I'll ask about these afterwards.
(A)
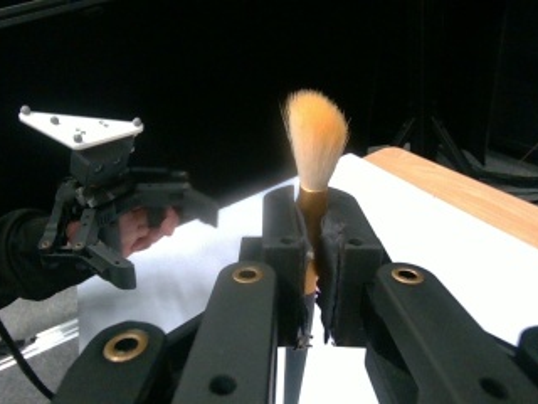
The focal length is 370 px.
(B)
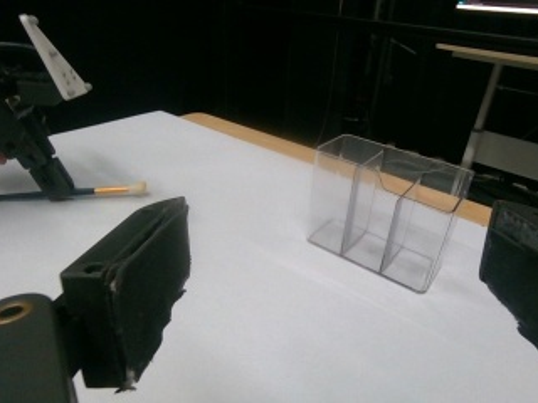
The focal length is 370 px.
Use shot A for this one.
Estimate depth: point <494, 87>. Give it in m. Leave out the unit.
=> 1.302
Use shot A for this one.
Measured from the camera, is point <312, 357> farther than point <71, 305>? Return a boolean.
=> False
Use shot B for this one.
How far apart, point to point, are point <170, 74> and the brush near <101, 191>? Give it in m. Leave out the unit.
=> 1.182
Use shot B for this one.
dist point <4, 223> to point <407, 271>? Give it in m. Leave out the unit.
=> 0.390
